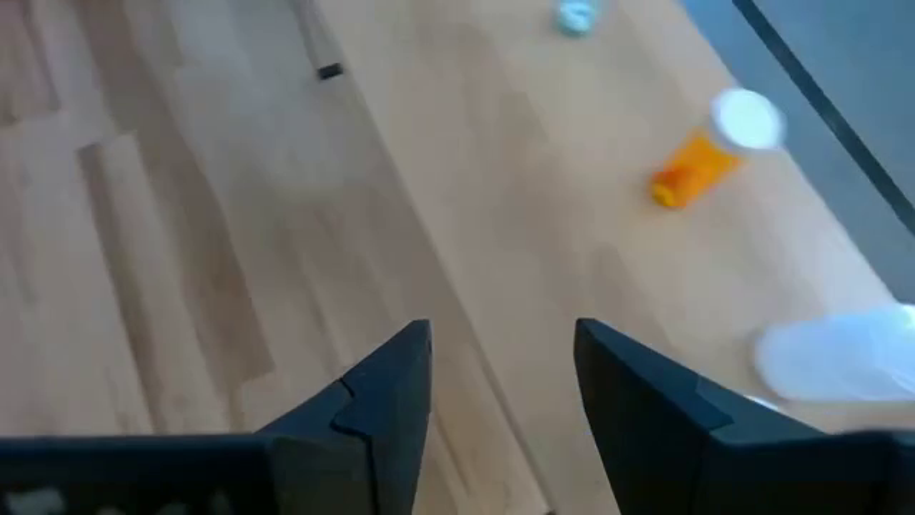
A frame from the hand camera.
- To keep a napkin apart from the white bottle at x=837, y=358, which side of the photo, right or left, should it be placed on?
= left
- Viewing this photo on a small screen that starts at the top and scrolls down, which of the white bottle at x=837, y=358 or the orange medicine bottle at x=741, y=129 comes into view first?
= the orange medicine bottle
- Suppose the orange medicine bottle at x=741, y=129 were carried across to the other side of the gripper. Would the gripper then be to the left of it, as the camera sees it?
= no
